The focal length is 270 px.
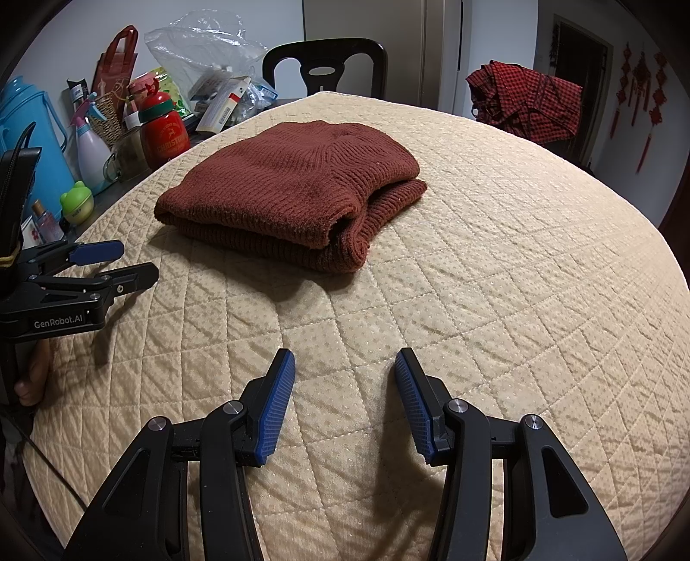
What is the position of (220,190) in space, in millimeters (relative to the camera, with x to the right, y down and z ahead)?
(-83, -67, 156)

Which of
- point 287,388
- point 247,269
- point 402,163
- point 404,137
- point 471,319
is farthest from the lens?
point 404,137

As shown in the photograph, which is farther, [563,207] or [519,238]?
[563,207]

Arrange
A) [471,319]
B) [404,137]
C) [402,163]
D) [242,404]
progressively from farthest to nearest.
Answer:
1. [404,137]
2. [402,163]
3. [471,319]
4. [242,404]

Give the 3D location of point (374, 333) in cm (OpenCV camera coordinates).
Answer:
(1.5, 2.1, 12.7)

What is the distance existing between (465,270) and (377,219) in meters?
0.065

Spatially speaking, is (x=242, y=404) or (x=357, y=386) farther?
(x=357, y=386)

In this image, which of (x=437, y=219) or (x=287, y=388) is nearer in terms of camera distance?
(x=287, y=388)

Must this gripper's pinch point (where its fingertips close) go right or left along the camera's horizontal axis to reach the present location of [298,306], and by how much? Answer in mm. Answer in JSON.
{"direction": "left", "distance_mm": 24}

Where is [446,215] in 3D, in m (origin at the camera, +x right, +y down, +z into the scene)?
(0.079, -0.058, 0.188)

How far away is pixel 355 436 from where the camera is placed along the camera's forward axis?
9.6 centimetres

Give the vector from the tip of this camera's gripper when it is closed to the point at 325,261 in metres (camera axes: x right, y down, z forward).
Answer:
(-0.011, -0.052, 0.015)

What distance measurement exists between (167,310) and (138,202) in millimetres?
203

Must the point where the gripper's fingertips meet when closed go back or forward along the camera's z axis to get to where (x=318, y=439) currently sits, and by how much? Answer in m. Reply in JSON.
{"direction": "back", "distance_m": 0.034}

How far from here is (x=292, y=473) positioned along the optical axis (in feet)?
0.282

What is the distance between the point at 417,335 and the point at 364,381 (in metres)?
0.035

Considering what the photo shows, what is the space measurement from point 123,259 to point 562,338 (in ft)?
1.076

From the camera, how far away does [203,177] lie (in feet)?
0.568

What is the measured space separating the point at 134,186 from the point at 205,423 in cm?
40.7

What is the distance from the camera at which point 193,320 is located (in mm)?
130

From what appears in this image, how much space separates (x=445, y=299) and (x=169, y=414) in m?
0.155

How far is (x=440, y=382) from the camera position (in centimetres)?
9.0

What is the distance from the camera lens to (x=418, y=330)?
127mm

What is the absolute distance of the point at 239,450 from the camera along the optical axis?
61 millimetres

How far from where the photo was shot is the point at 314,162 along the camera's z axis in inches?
6.70

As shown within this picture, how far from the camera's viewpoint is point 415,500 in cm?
7.8

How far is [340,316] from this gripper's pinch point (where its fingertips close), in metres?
0.024
